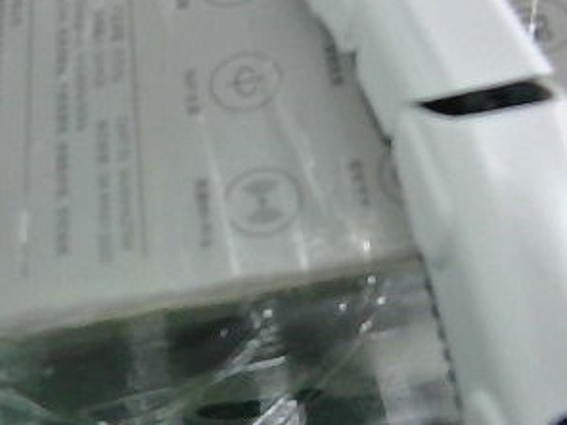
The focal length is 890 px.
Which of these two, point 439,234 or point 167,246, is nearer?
point 439,234

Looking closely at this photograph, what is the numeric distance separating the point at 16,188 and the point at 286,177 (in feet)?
0.15

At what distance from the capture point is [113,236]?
0.462ft

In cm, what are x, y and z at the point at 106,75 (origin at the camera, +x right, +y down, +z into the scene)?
(-3.1, -2.4, 15.6)

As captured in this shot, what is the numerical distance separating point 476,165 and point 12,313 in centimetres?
8.0

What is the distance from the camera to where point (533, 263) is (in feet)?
0.27

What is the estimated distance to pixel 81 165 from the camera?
0.485ft

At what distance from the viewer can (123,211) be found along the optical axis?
0.14 metres

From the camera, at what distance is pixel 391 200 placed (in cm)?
13.6

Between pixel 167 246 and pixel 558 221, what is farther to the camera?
pixel 167 246

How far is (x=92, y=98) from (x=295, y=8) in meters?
0.04

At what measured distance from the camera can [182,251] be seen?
0.453 feet

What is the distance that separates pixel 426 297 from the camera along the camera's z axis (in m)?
0.14

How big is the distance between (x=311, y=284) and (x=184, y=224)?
0.073 feet

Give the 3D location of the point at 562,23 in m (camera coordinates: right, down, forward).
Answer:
(0.046, -0.031, 0.150)

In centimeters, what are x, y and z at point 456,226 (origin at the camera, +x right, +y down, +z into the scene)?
(1.7, 0.1, 8.7)

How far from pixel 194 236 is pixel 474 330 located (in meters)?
0.07

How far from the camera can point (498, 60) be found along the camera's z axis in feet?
0.31

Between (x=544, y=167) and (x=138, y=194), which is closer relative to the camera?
(x=544, y=167)

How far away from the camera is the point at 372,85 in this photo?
0.13 meters
